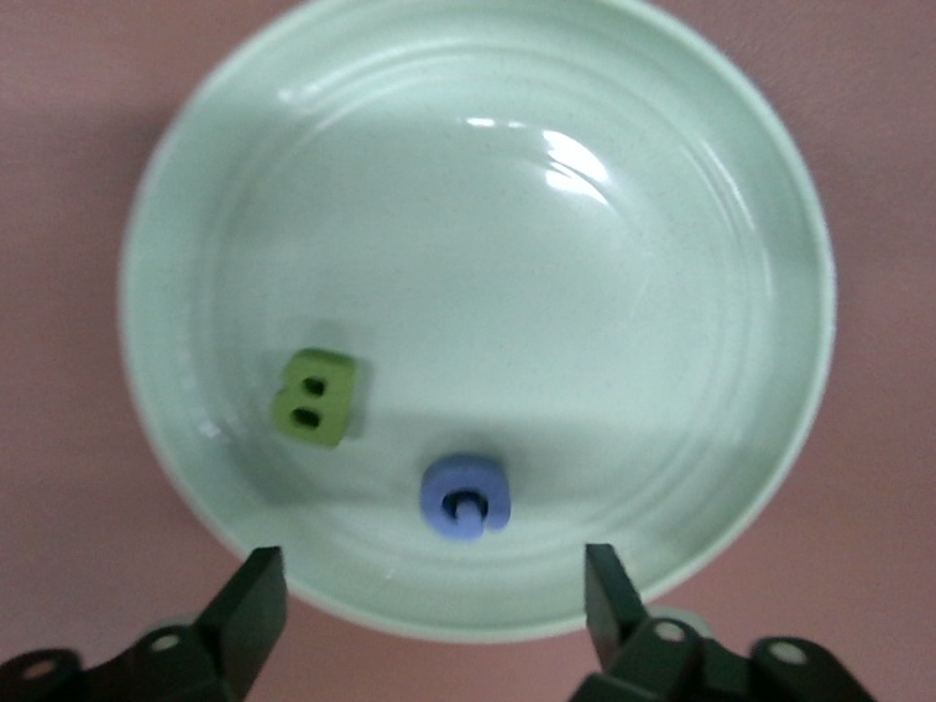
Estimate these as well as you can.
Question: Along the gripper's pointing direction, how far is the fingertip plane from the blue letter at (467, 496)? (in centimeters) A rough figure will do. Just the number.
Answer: 3

